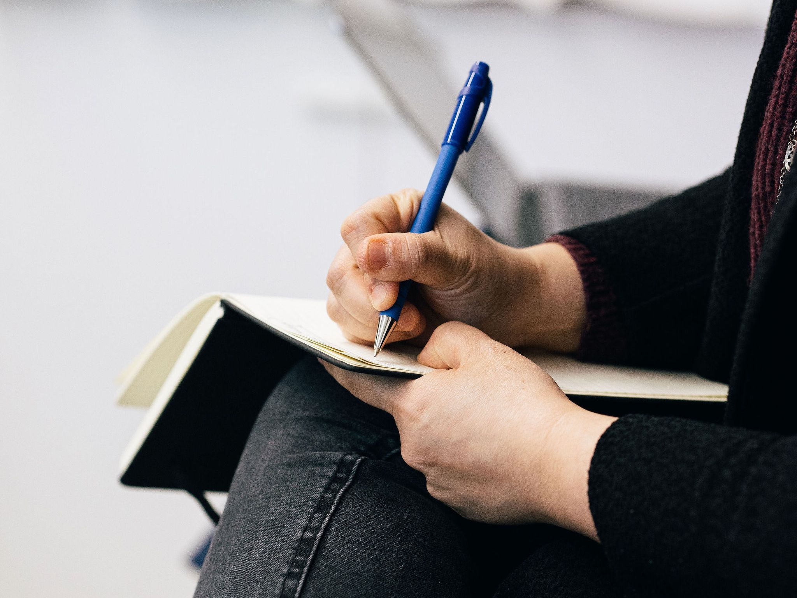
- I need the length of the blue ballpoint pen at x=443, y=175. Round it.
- 13 centimetres
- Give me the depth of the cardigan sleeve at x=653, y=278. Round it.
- 38 centimetres
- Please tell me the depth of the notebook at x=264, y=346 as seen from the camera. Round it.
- 38 centimetres
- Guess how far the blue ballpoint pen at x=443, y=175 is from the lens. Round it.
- 35 centimetres
